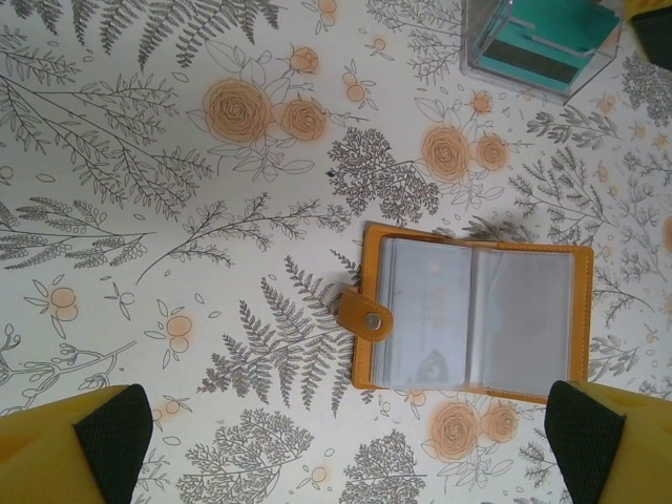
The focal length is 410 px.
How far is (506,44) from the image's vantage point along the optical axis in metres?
0.29

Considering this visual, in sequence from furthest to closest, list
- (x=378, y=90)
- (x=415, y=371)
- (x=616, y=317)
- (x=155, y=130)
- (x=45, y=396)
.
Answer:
(x=616, y=317) → (x=378, y=90) → (x=415, y=371) → (x=155, y=130) → (x=45, y=396)

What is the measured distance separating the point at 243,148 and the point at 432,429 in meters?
0.22

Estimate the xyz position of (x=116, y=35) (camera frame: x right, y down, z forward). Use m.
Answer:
(-0.124, -0.120, 0.224)

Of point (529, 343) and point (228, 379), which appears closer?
point (228, 379)

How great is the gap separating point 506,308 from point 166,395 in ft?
0.72

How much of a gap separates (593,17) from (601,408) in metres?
0.32

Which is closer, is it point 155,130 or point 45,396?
point 45,396

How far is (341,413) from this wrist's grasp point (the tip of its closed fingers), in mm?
172

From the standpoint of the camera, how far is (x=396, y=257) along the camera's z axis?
26.2 centimetres

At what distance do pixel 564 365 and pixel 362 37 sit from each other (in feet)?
0.83

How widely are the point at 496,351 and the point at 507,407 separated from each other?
0.05 m

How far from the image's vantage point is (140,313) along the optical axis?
21.8 centimetres

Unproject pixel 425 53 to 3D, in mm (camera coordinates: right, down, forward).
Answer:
(63, -145, 295)

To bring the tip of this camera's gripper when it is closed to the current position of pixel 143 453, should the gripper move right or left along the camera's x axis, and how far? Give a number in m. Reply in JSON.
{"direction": "left", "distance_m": 0.046}

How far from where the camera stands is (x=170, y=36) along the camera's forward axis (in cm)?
23.4

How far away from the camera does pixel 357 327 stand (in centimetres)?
22.7

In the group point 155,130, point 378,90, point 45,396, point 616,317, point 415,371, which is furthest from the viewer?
point 616,317

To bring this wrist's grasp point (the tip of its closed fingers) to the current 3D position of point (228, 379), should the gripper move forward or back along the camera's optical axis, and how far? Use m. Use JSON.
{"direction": "forward", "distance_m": 0.137}

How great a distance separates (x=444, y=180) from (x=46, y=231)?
0.24 meters

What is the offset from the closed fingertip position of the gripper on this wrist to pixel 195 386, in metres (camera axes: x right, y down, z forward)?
(-0.081, 0.040, 0.131)

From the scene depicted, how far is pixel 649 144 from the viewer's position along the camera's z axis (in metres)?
0.38

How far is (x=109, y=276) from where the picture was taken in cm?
21.4

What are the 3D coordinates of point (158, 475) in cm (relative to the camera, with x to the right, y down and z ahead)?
(-9.6, 11.8, 21.5)

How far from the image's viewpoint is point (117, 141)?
22.0 centimetres

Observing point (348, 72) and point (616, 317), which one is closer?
point (348, 72)

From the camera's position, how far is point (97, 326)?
210 mm
